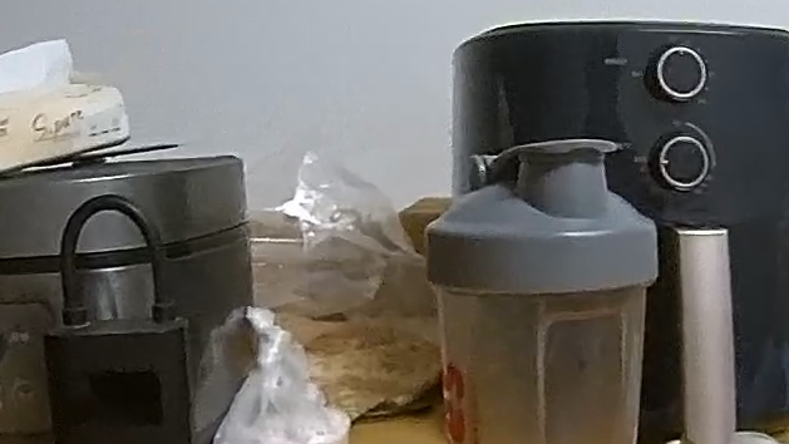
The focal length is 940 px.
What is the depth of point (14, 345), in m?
0.51
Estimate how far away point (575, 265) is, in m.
0.34
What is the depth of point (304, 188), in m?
0.88
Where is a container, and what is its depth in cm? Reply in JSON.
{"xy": [541, 264], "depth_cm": 34.0}
